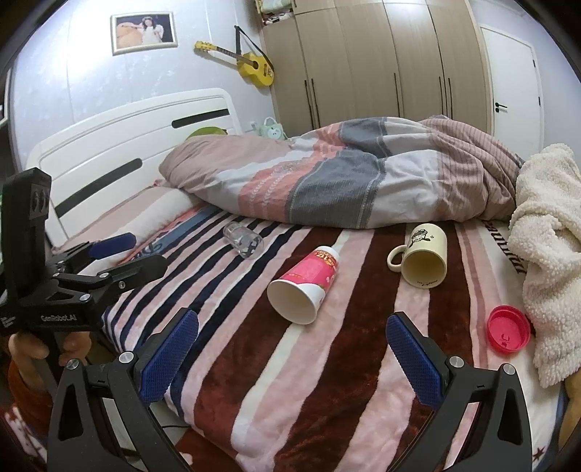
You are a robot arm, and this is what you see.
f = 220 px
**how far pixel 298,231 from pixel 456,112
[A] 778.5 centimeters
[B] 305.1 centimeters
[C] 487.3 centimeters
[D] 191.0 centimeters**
D

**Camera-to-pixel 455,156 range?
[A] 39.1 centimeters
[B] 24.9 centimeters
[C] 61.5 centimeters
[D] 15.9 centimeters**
A

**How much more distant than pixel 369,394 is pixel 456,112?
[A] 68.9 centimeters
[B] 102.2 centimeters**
B

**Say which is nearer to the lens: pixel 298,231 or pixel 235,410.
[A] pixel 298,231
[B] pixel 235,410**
B

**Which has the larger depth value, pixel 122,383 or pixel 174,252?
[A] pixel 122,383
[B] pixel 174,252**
B

